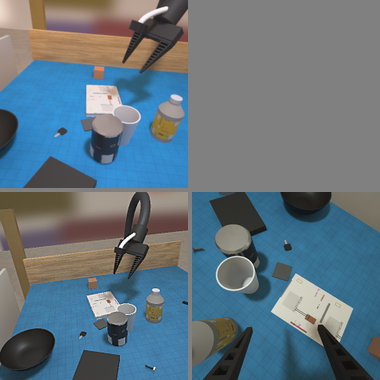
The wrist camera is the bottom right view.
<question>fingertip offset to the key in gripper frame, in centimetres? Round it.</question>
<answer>1 centimetre to the right, 8 centimetres up and 28 centimetres forward.</answer>
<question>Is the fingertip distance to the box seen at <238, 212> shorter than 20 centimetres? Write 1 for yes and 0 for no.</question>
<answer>0</answer>
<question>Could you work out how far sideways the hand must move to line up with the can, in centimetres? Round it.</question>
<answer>10 centimetres to the left.</answer>
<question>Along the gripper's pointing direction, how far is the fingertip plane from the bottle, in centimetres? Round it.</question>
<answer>4 centimetres.</answer>
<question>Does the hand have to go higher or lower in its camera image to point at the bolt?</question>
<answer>Up.</answer>
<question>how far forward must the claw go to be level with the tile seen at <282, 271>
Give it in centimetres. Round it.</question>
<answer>22 centimetres.</answer>
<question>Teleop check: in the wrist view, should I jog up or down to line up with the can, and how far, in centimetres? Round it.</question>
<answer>9 centimetres up.</answer>
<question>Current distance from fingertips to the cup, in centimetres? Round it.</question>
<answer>21 centimetres.</answer>
